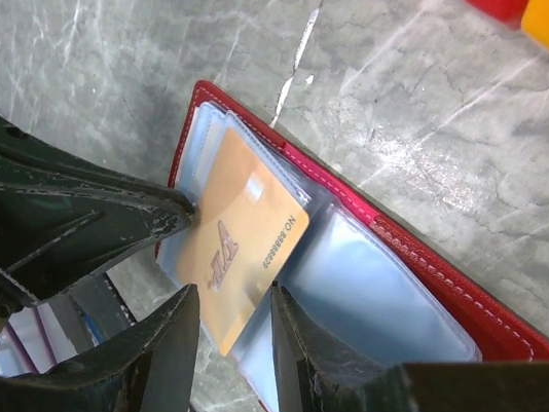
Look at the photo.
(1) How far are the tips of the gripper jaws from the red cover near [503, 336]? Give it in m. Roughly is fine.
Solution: About 0.08 m from the red cover near [503, 336].
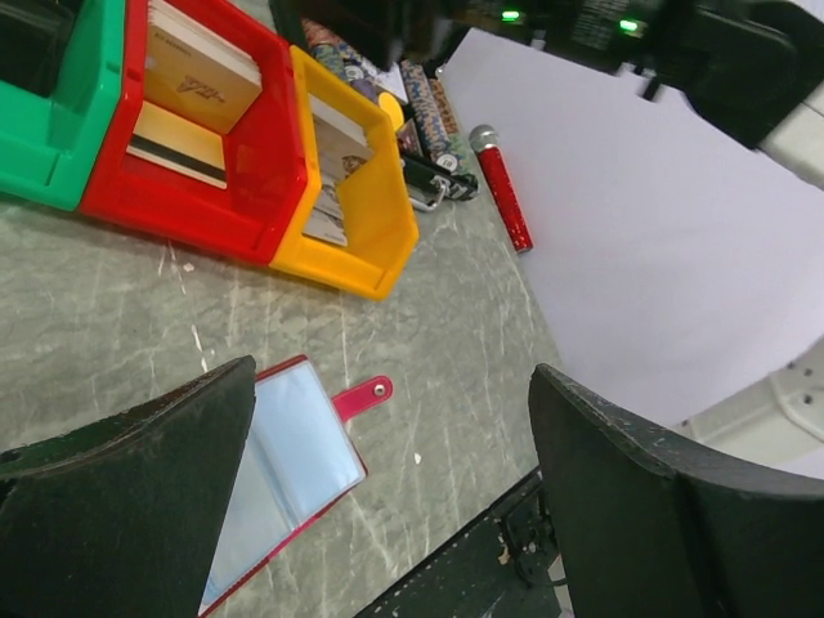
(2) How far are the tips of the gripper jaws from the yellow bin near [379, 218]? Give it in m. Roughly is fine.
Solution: About 0.33 m from the yellow bin near [379, 218].
